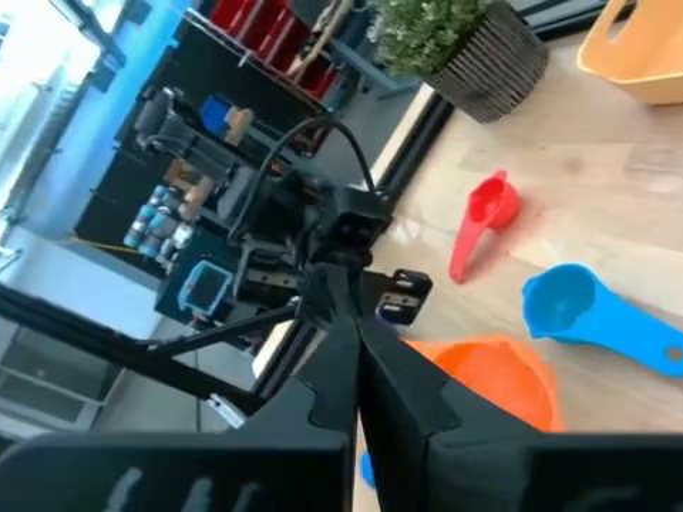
Q: What is the distance between the camera and the spot at pixel column 202, row 235? Roughly is fine. Use a full sentence.
A: The spot at pixel column 202, row 235 is at a depth of 2.8 m.
Q: Give the depth of the spot at pixel column 10, row 241 relative to the camera. Roughly is fine. Use a full sentence.
A: The z-distance from the camera to the spot at pixel column 10, row 241 is 4.5 m.
Q: If I drew a straight line from the spot at pixel column 330, row 243 to the spot at pixel column 202, row 235, how long would it be? Roughly is fine. Use a full sentence.
A: Going straight from the spot at pixel column 330, row 243 to the spot at pixel column 202, row 235 covers 2.5 m.
